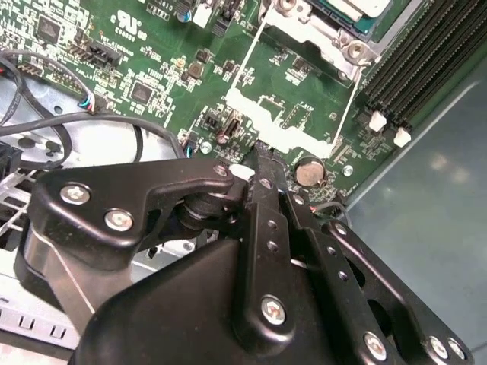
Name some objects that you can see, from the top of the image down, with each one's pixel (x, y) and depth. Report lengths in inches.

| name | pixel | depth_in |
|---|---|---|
| black memory slot | [437, 10] | 6.2 |
| black memory slot | [438, 40] | 6.5 |
| black memory slot | [467, 49] | 6.6 |
| black memory slot | [448, 51] | 6.6 |
| black cable | [61, 66] | 6.6 |
| green motherboard | [174, 73] | 7.1 |
| black cable | [15, 102] | 7.2 |
| black cable | [138, 131] | 8.1 |
| black cable | [63, 134] | 7.5 |
| black cable | [319, 207] | 8.3 |

